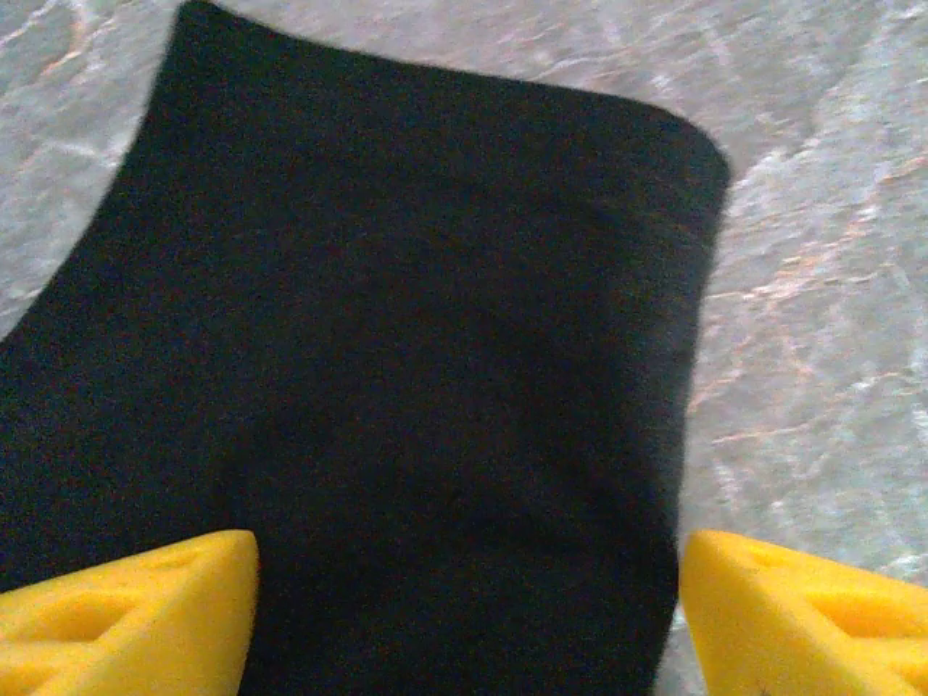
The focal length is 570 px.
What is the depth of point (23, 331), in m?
0.109
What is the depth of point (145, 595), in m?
0.069
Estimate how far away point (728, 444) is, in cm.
12.2
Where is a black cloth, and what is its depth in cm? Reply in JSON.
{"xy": [369, 318], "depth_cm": 10.9}
